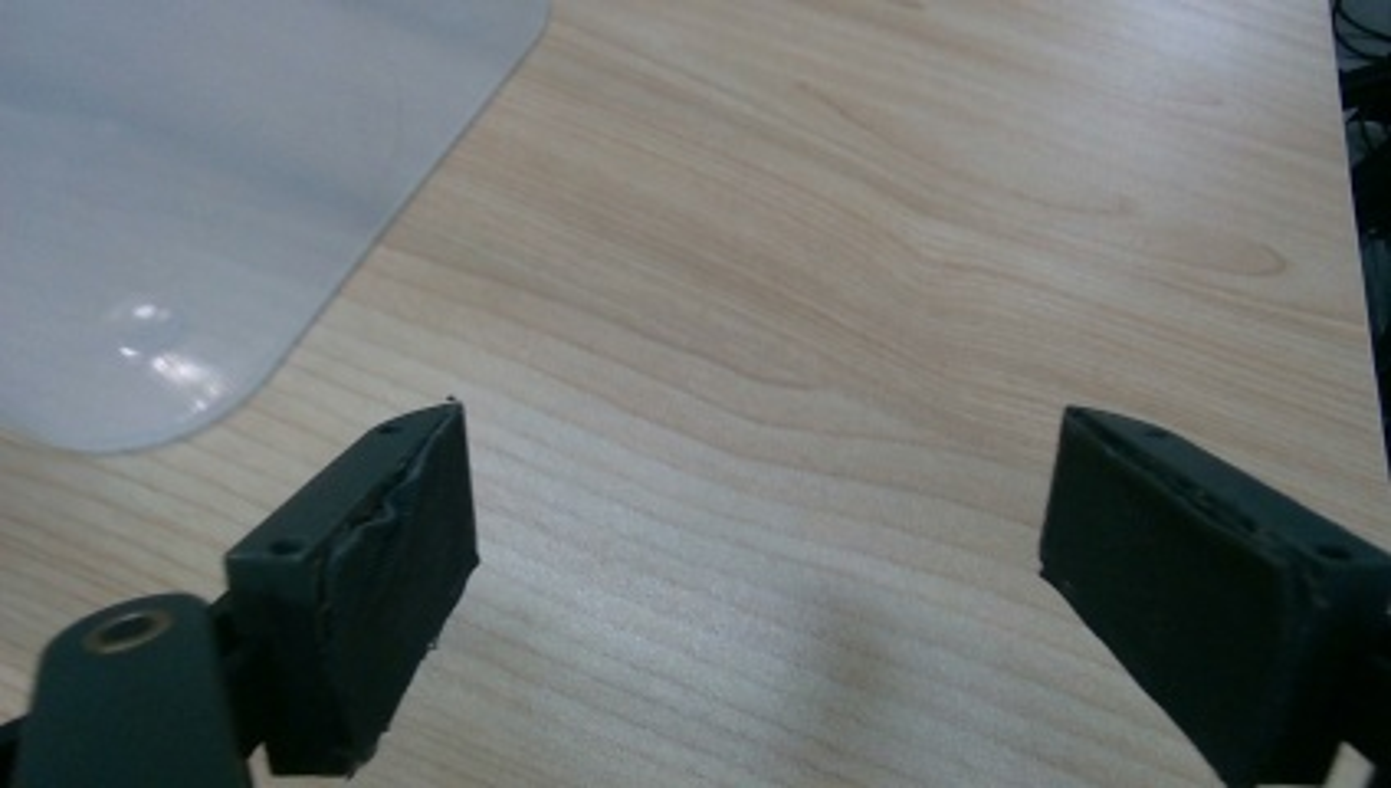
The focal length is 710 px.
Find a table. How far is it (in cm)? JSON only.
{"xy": [920, 247], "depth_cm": 17.8}
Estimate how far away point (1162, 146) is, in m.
0.207
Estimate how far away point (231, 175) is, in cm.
16.5
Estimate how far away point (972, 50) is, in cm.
22.0
